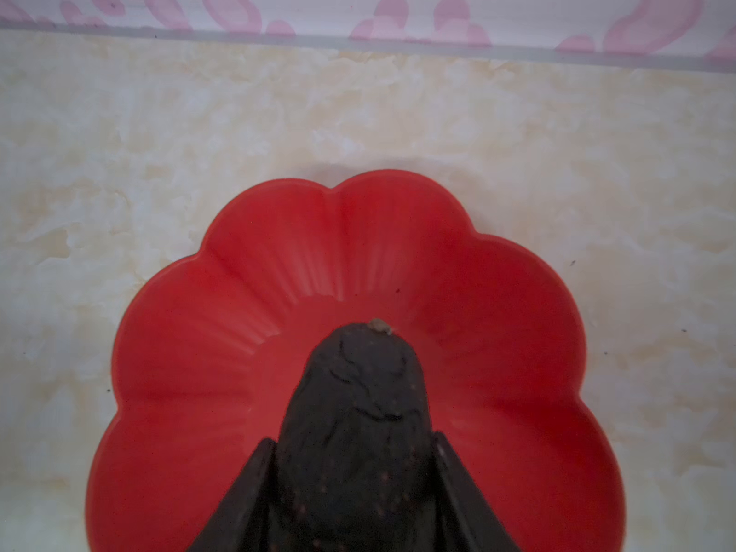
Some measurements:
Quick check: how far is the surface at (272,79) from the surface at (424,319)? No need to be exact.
246 millimeters
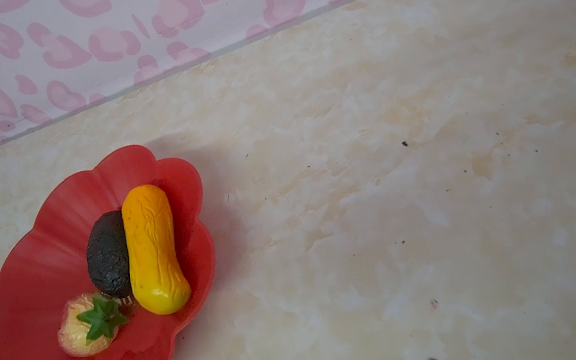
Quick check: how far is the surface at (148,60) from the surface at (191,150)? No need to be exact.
197 millimeters
